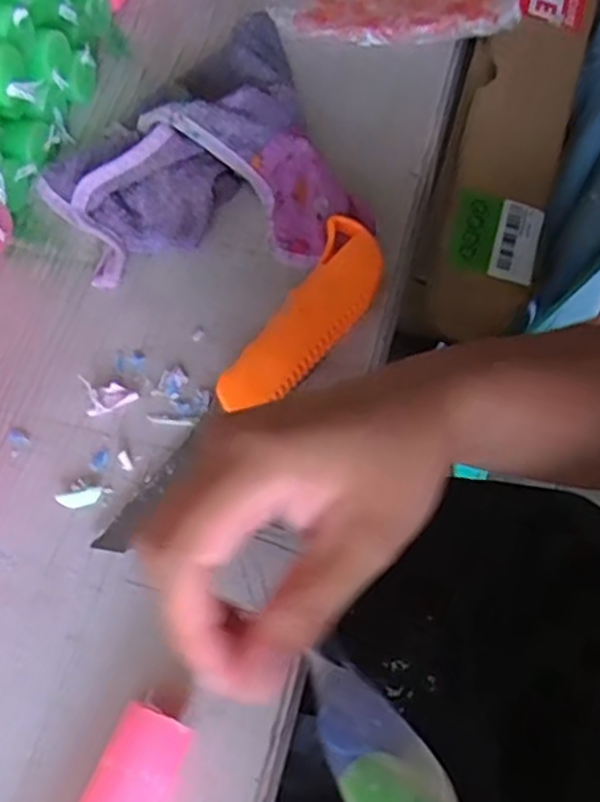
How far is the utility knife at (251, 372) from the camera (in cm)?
37.0
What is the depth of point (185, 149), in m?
0.393
